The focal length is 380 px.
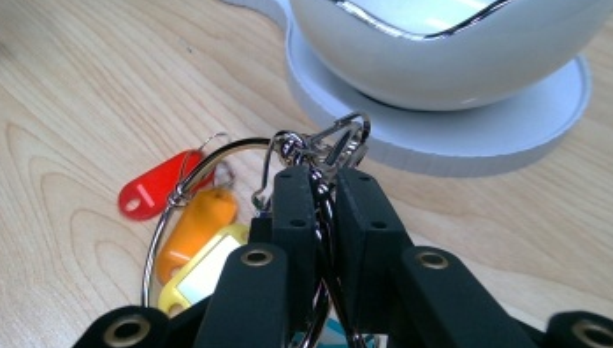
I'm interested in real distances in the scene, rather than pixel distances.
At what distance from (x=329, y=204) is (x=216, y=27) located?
192mm

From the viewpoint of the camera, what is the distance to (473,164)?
0.590 feet

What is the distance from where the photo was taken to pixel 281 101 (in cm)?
21.4

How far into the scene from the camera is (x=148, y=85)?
218 millimetres

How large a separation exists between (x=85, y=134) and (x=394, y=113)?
15.9 cm

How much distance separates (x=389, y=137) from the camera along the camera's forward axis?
0.596 feet

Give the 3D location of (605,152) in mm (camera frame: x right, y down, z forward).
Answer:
(153, -11, 201)

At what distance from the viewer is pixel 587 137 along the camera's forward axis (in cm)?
20.7

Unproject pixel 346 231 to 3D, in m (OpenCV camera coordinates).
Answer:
(0.009, 0.014, 0.090)

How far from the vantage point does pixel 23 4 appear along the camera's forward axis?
263 mm

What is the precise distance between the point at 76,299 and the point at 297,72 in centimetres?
14.9

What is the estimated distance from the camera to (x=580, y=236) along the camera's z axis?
0.17 m

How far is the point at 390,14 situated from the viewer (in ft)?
0.68

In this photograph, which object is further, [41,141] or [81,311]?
[41,141]

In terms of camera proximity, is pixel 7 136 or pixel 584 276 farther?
pixel 7 136

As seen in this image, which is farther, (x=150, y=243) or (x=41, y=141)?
(x=41, y=141)

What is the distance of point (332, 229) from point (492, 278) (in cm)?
9.3

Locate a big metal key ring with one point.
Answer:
[183,194]
